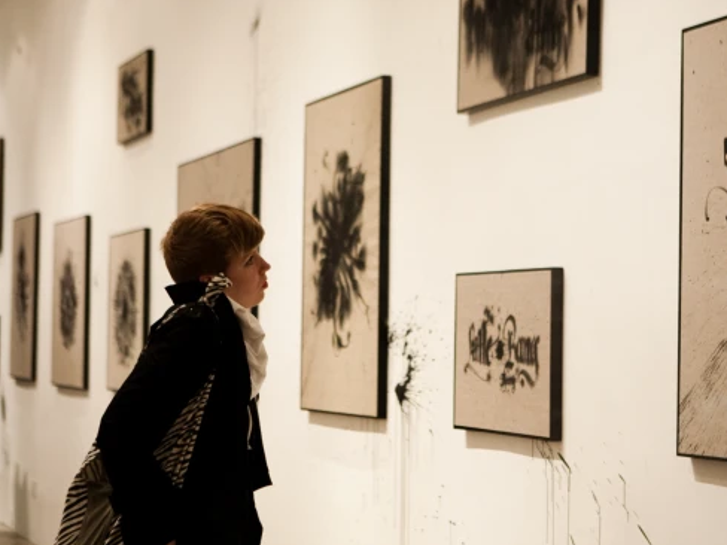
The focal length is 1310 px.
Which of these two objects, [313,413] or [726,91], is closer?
[726,91]

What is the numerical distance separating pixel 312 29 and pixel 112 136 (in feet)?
10.3

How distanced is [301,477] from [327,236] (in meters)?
1.07

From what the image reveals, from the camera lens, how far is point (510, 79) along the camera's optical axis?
158 inches

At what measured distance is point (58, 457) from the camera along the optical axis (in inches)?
370

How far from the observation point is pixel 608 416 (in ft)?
11.7

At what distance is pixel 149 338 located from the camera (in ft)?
10.1

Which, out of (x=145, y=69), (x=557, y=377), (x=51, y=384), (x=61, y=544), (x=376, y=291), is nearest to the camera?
(x=61, y=544)

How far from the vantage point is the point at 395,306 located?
477 centimetres

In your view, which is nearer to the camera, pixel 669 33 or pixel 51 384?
pixel 669 33

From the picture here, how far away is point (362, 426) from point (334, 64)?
58.4 inches

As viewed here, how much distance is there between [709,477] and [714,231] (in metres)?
0.60

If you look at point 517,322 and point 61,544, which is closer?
point 61,544

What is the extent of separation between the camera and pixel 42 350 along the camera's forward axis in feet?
32.7

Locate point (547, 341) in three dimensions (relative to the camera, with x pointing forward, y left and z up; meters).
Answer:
(3.78, -0.53, -0.20)

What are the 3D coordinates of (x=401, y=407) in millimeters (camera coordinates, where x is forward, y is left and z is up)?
(4702, -137, -485)

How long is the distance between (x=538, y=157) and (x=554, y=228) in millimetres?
243

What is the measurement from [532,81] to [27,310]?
728 cm

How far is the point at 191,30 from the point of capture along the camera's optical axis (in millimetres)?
7040

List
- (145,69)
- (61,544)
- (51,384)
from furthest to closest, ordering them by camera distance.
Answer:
(51,384), (145,69), (61,544)

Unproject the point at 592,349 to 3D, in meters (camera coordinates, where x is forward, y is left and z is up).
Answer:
(3.63, -0.64, -0.21)

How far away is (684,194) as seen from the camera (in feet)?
10.6

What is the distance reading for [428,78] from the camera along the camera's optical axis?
4596mm
